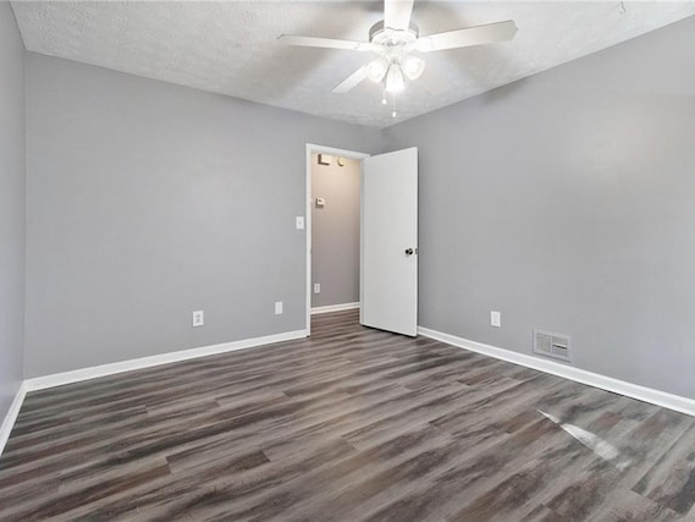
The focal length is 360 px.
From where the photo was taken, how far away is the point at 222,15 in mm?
2131

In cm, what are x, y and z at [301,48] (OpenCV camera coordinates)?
(-32, -147, 247)

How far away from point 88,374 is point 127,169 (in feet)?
5.24

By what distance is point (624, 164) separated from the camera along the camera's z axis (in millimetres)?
2343

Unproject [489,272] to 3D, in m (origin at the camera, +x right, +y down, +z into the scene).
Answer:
(1.30, 0.10, 3.22)

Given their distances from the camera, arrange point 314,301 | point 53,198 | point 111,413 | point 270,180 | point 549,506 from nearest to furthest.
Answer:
point 549,506, point 111,413, point 53,198, point 270,180, point 314,301

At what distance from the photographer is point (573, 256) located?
8.60 ft

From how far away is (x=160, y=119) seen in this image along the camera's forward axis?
3.03 meters

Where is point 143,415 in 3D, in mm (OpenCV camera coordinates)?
(-1210, 916, 2166)

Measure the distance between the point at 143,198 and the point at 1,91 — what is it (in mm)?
1151

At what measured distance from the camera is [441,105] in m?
3.53

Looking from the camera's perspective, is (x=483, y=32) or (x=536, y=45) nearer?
(x=483, y=32)

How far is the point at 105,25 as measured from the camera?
88.7 inches

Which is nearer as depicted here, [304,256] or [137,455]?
[137,455]

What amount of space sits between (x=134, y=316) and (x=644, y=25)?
4.12 metres

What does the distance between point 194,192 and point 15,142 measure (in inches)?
46.8

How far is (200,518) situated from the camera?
134 centimetres

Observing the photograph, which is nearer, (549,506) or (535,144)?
(549,506)

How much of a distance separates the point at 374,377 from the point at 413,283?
136 cm

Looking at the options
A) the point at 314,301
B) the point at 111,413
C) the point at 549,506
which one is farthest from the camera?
the point at 314,301

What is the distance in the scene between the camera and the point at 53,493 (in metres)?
1.50

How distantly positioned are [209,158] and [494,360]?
3101mm

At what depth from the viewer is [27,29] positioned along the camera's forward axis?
90.2 inches
